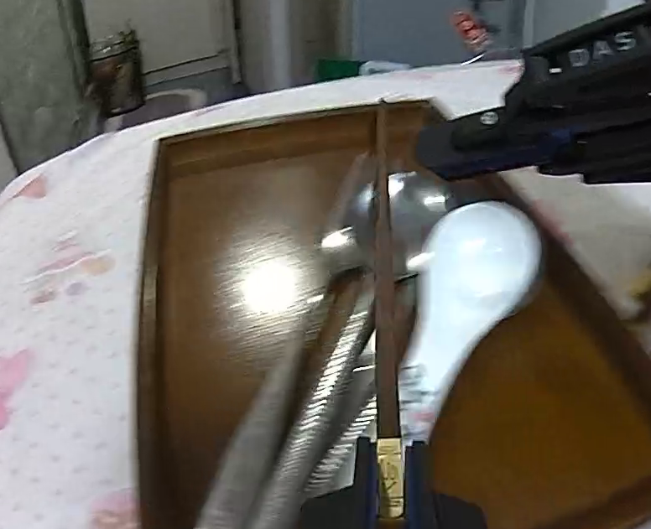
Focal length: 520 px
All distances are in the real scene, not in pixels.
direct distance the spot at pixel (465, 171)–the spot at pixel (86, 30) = 225cm
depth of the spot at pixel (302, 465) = 14cm
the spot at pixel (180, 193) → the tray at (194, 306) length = 9cm
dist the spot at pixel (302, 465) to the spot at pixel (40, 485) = 11cm
